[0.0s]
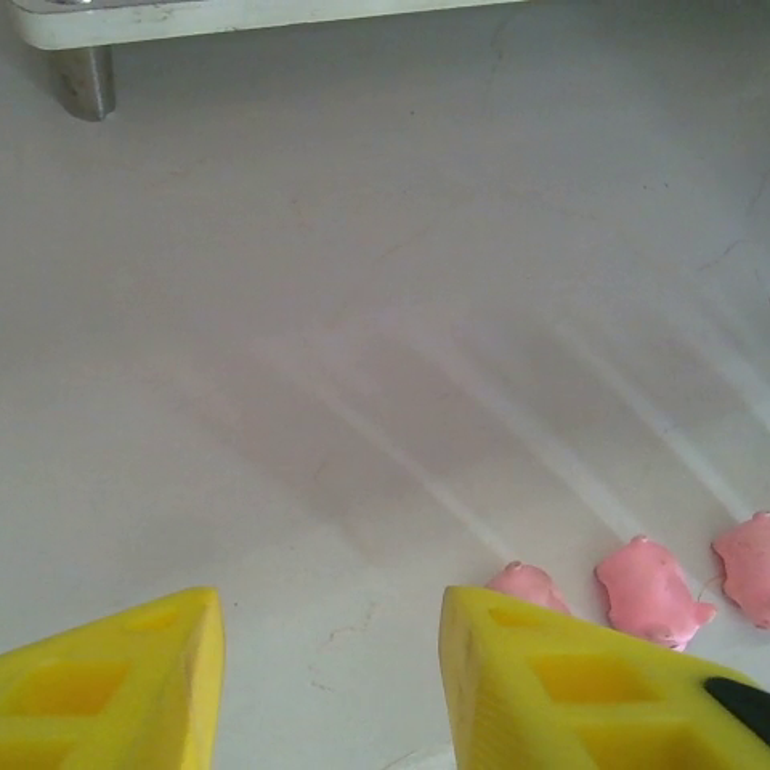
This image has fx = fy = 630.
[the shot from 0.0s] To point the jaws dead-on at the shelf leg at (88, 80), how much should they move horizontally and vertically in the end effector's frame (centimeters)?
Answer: Left: 9.2cm, up: 7.3cm.
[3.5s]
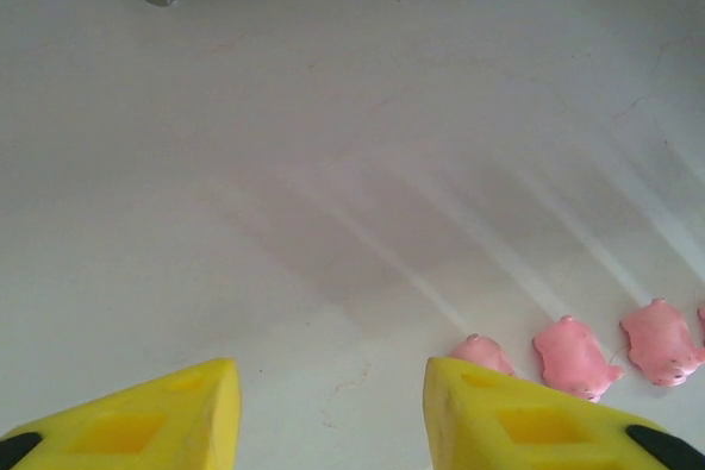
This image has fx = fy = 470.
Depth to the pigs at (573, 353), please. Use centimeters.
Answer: 24.3cm.
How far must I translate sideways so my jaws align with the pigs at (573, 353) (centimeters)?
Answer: Right: 12.8cm.
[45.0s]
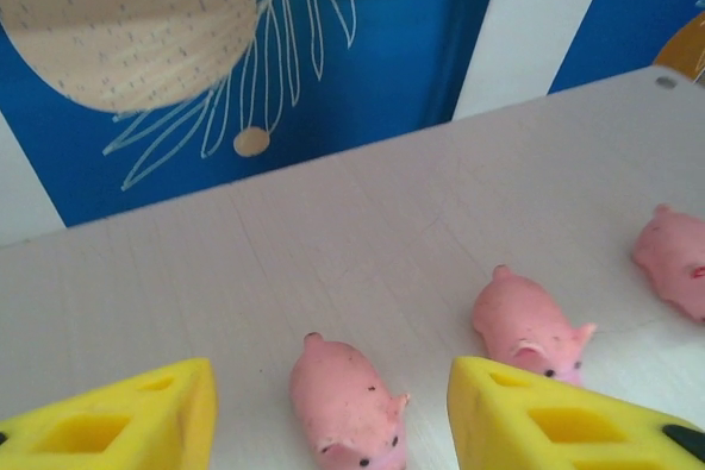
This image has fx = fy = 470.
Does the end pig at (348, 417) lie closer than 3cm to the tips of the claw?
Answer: No.
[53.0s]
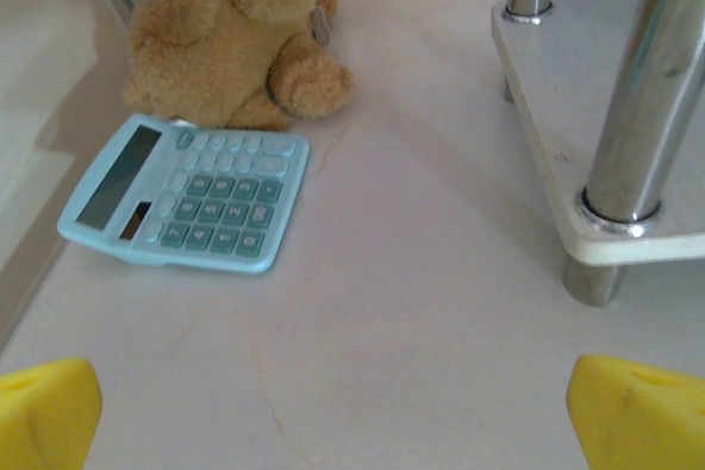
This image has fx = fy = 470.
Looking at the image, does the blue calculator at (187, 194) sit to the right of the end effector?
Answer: No.
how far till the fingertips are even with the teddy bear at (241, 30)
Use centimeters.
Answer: 27.9cm.
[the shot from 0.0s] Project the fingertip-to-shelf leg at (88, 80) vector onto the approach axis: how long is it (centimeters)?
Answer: 19.7cm.
